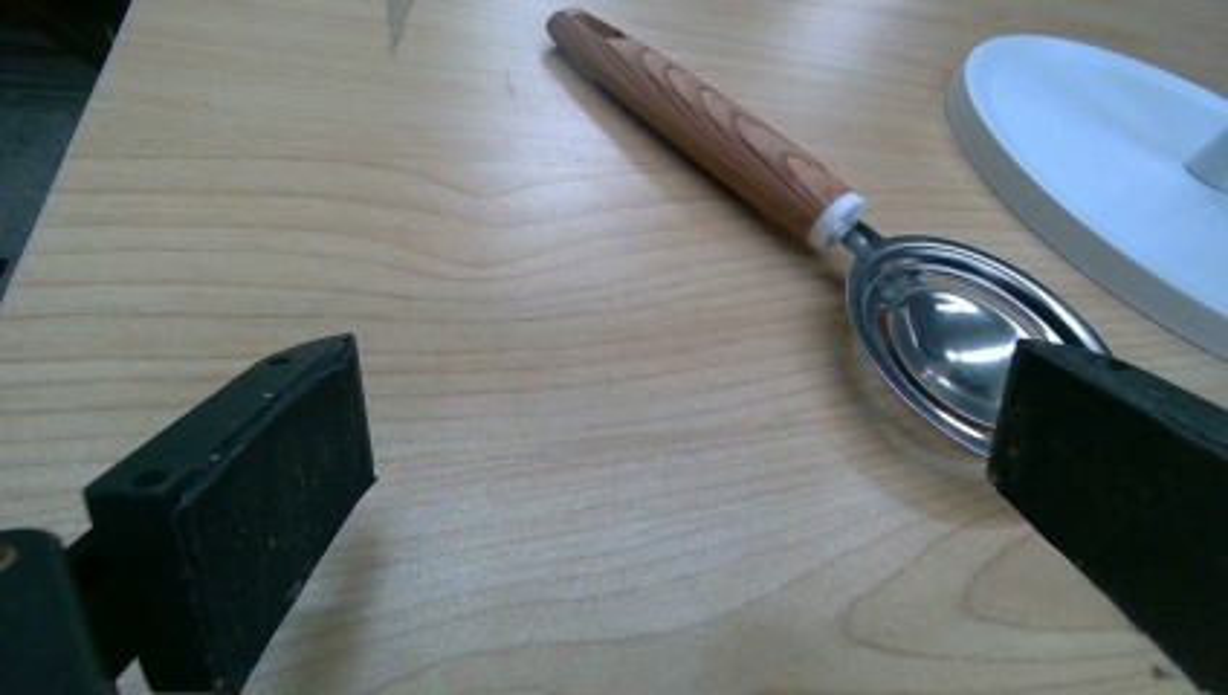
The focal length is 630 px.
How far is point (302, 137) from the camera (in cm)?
16.1
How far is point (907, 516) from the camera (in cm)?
13.1
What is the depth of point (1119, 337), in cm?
19.0
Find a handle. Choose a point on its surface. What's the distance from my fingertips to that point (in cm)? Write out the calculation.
Where the fingertips would meet: pixel (670, 358), depth ≈ 11.2 cm
Handle: pixel (757, 163), depth ≈ 17.2 cm
Ahead = object depth - fingertip depth = 17.2 - 11.2 = 6.0 cm
Right of the fingertips ≈ 2.9 cm
Down from the fingertips ≈ -5.2 cm
Total distance = √(ahead² + right² + down²) = √(6.0² + 2.9² + (-5.2)²) = 8.5 cm
